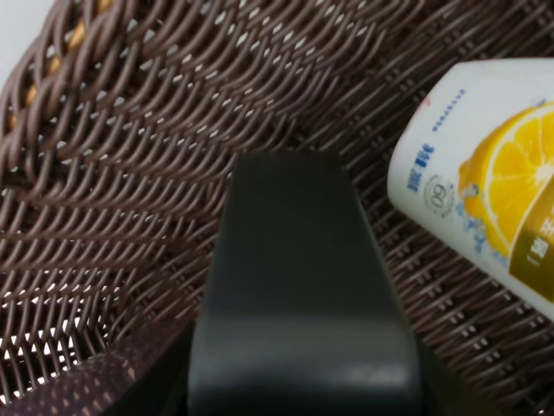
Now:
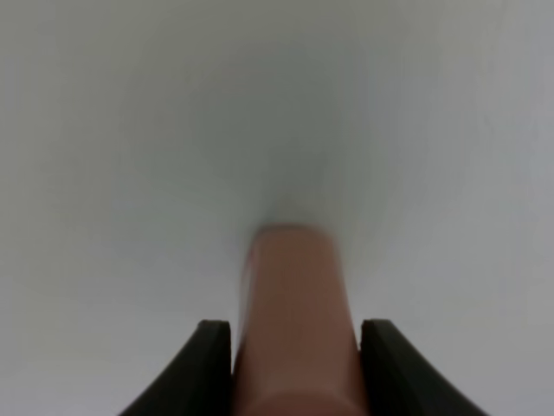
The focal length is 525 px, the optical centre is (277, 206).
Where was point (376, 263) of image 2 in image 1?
out of view
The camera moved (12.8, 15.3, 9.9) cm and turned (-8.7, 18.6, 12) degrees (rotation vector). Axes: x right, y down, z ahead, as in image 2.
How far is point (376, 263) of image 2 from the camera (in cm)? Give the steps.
Same point in image 1: out of view, so can't triangulate
Depth ≈ 18.1 cm
